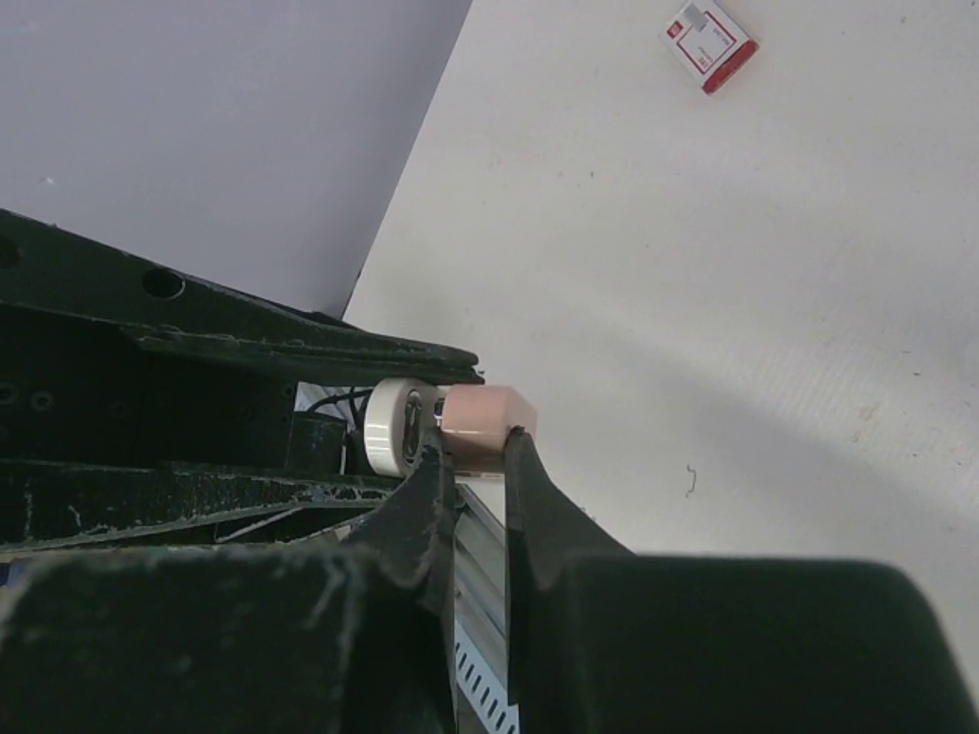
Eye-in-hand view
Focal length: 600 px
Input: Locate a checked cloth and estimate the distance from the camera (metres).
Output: not in frame
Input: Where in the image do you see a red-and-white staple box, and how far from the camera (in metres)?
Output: (707, 40), 0.392 m
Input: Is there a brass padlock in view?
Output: no
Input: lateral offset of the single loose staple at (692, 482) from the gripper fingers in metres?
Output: 0.122 to the right
